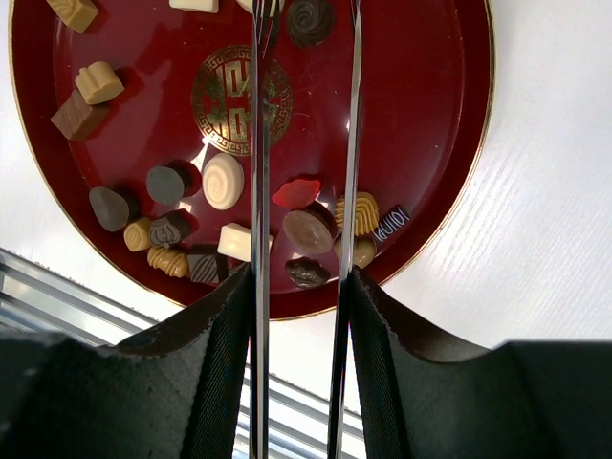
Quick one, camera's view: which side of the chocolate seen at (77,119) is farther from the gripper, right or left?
Left

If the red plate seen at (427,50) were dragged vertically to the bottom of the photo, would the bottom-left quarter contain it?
No

